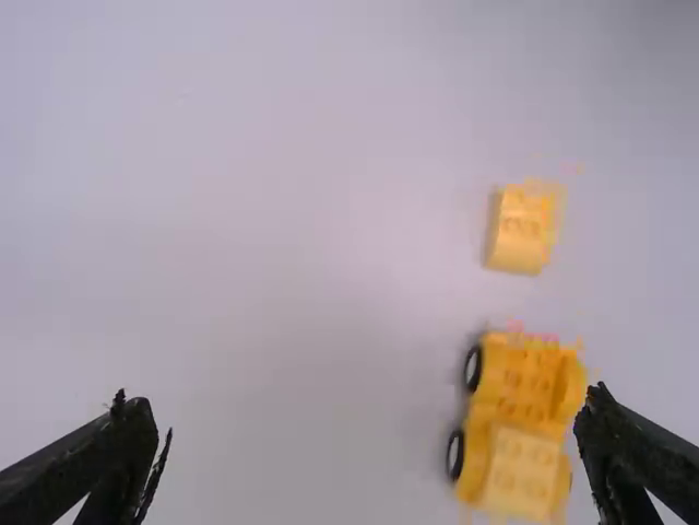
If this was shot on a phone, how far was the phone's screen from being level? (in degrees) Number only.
6
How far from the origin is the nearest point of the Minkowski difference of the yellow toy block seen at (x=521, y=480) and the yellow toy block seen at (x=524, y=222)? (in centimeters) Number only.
8.2
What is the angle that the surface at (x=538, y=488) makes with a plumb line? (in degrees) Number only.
80
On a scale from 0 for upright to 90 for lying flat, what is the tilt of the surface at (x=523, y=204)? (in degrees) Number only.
83
